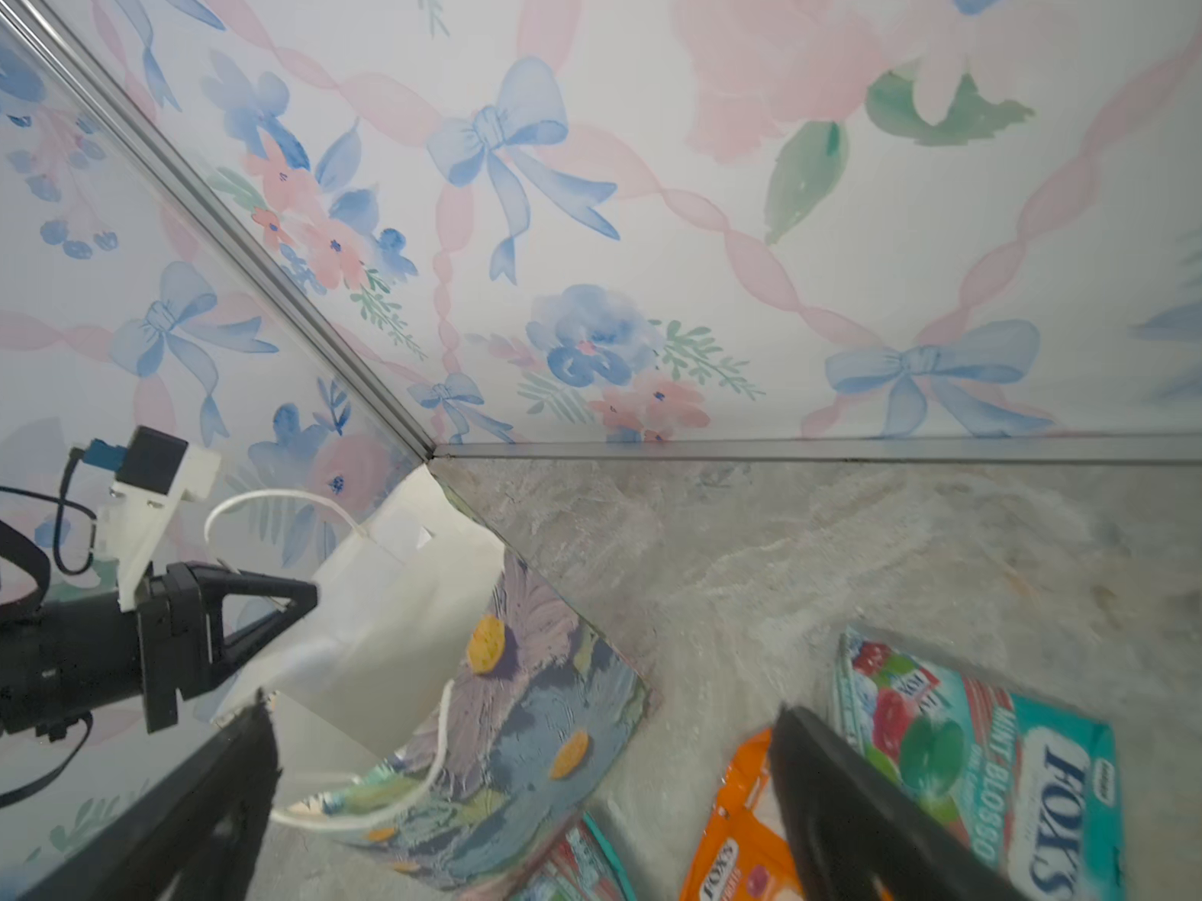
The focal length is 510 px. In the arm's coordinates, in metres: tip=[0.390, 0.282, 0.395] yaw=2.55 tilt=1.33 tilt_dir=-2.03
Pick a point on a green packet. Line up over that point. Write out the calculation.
Green packet: pixel (994, 759)
Going straight down, the gripper lands: below the picture
Offset right in the picture ≈ 0.138 m
Offset up in the picture ≈ 0.071 m
Picture right, in the arm's axes = (cos(yaw), sin(yaw)) = (cos(2.55), sin(2.55)) = (-0.830, 0.558)
Picture up, in the arm's axes = (-sin(yaw), cos(yaw)) = (-0.558, -0.830)
Move = offset right · picture right + offset up · picture up = 0.138 · (-0.830, 0.558) + 0.071 · (-0.558, -0.830) = (-0.154, 0.018) m
Target = tip + move = (0.390, 0.282) + (-0.154, 0.018) = (0.236, 0.300) m
Length of the move = √((-0.154)² + 0.018²) = 0.155 m
Lined up before the move (within 0.02 m)? 0.155 ≥ 0.02, so no
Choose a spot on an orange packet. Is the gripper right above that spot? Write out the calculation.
Orange packet: pixel (745, 860)
Going straight down, the gripper lands: below the picture
Offset right in the picture ≈ -0.022 m
Offset up in the picture ≈ 0.040 m
Picture right, in the arm's axes = (cos(yaw), sin(yaw)) = (cos(2.55), sin(2.55)) = (-0.830, 0.558)
Picture up, in the arm's axes = (-sin(yaw), cos(yaw)) = (-0.558, -0.830)
Move = offset right · picture right + offset up · picture up = -0.022 · (-0.830, 0.558) + 0.040 · (-0.558, -0.830) = (-0.004, -0.045) m
Target = tip + move = (0.390, 0.282) + (-0.004, -0.045) = (0.386, 0.237) m
Length of the move = √((-0.004)² + (-0.045)²) = 0.045 m
Lined up (within 0.02 m)? 0.045 ≥ 0.02, so no
